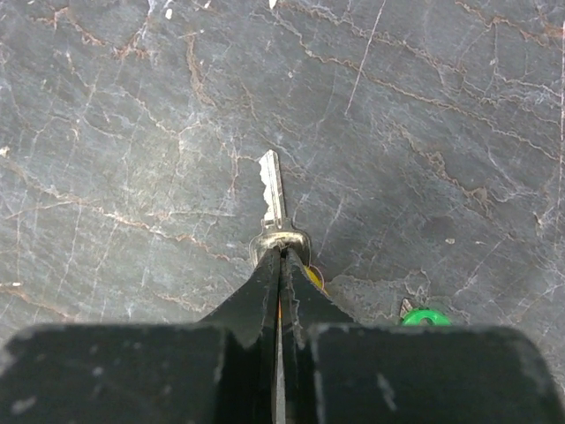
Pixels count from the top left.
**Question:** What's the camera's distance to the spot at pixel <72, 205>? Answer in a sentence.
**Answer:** The image puts the spot at pixel <72, 205> at a depth of 0.159 m.

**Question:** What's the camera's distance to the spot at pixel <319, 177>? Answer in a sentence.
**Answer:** The image puts the spot at pixel <319, 177> at a depth of 0.156 m.

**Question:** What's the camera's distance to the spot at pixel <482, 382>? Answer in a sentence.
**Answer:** The image puts the spot at pixel <482, 382> at a depth of 0.030 m.

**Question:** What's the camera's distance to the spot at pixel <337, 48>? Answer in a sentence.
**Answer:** The image puts the spot at pixel <337, 48> at a depth of 0.152 m.

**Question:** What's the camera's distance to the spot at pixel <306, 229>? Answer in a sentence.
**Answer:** The image puts the spot at pixel <306, 229> at a depth of 0.158 m.

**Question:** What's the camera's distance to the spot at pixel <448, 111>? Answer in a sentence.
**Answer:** The image puts the spot at pixel <448, 111> at a depth of 0.153 m.

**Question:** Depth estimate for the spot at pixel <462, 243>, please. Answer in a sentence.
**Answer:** Looking through the camera, the spot at pixel <462, 243> is about 0.157 m away.

